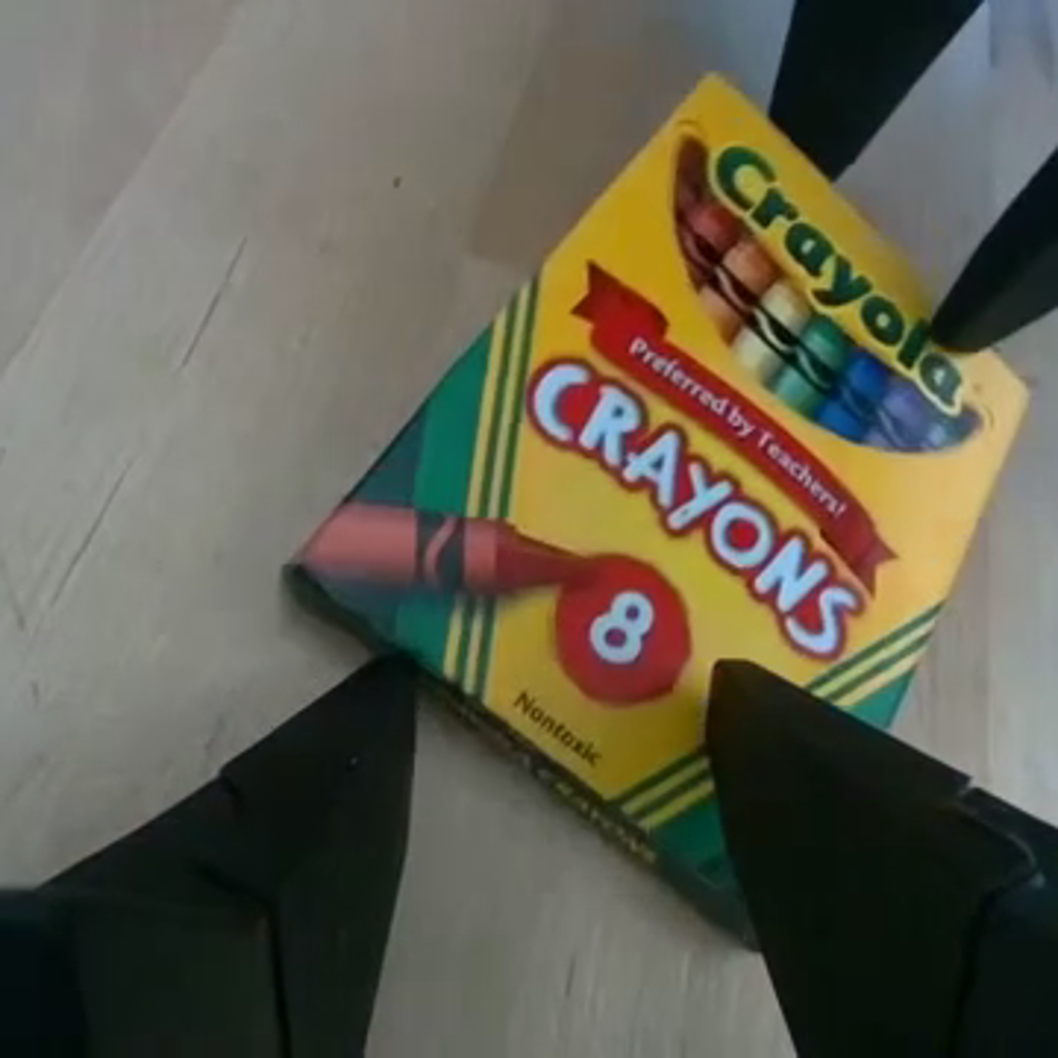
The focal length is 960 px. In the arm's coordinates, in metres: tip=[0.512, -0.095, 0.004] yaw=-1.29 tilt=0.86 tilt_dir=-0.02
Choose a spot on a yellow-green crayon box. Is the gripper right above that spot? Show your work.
Yellow-green crayon box: at (674, 495)
Where the gripper would land: (557, 704)
Gap right in the image ≈ 0.011 m
Gap up in the image ≈ 0.024 m
Image right, in the arm's axes = (cos(yaw), sin(yaw)) = (cos(-1.29), sin(-1.29)) = (0.277, -0.961)
Image up, in the arm's axes = (-sin(yaw), cos(yaw)) = (0.961, 0.277)
Move = gap right × image right + gap up × image up = 0.011 × (0.277, -0.961) + 0.024 × (0.961, 0.277) = (0.026, -0.004) m
New position = tip + move = (0.512, -0.095) + (0.026, -0.004) = (0.538, -0.099) m
Length of the move = √(0.026² + (-0.004)²) = 0.026 m
Lined up (within 0.02 m)? 0.026 ≥ 0.02, so no
